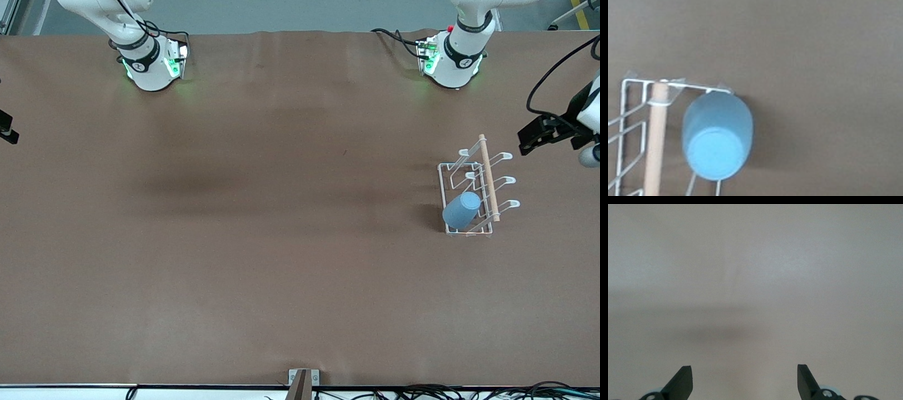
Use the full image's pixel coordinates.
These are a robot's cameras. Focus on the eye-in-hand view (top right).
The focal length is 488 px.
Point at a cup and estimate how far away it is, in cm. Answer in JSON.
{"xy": [717, 136], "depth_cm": 44.3}
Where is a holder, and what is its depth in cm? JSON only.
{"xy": [623, 105], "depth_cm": 60.5}
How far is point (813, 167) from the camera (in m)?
0.610
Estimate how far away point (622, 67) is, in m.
0.600
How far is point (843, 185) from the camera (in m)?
0.612
